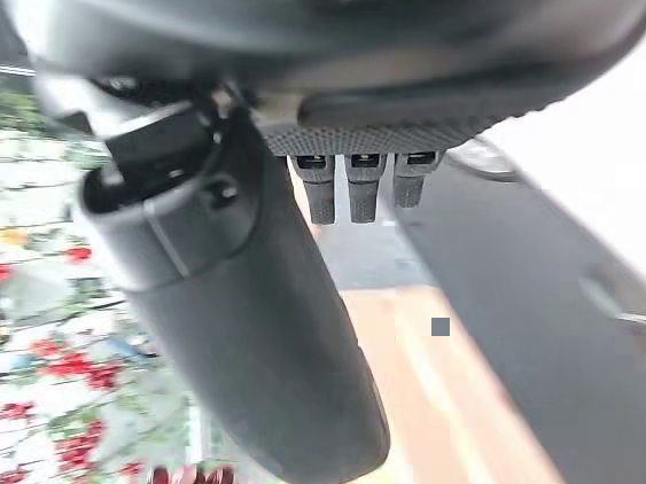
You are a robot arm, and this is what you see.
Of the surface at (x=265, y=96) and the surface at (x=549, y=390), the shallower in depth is the surface at (x=265, y=96).
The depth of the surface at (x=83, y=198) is 5cm.
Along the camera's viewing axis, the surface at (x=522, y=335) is 40cm out.
